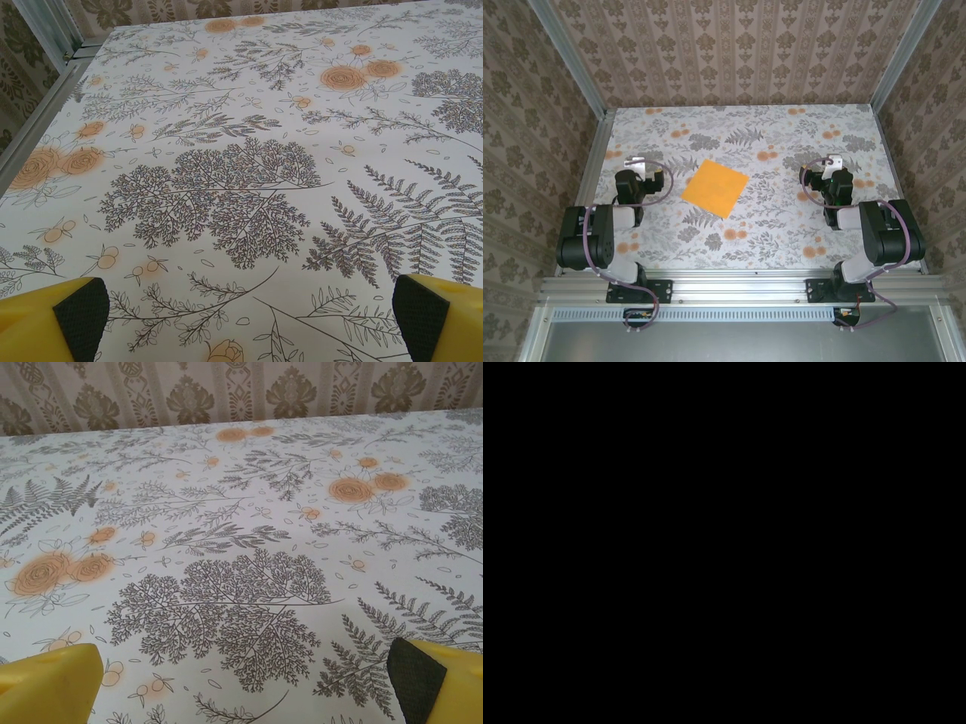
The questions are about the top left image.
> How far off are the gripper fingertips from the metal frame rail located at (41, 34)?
The separation between the fingertips and the metal frame rail located at (41, 34) measures 44.6 cm.
